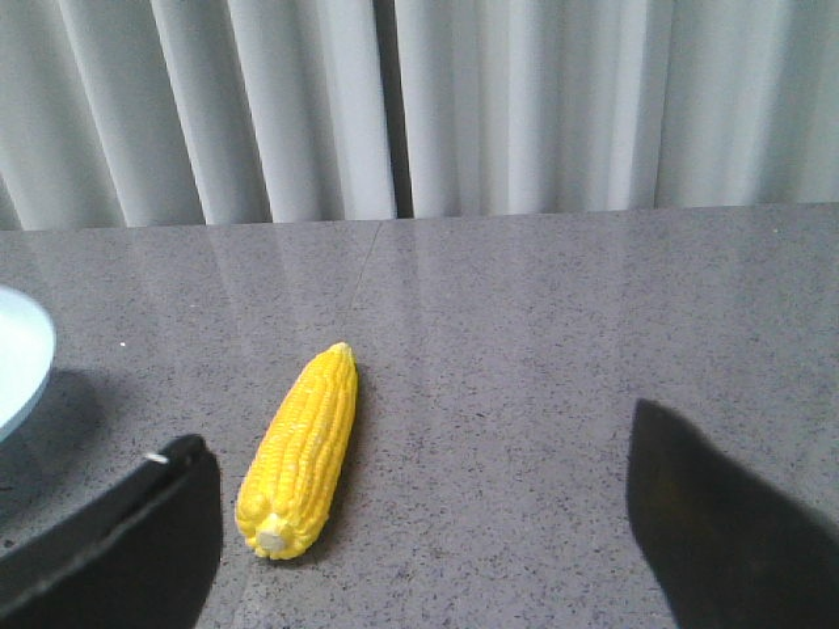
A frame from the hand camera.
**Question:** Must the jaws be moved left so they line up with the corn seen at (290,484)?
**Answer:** yes

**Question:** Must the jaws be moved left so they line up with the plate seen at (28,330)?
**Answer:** yes

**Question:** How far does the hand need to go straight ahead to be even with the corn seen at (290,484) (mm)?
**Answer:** approx. 189 mm

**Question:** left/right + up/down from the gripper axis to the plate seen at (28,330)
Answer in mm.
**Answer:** left by 267 mm / down by 104 mm

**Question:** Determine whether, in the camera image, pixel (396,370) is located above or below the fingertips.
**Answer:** above

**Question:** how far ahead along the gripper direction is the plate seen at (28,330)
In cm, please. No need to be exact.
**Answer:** approx. 31 cm

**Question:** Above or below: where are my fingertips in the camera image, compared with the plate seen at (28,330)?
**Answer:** below

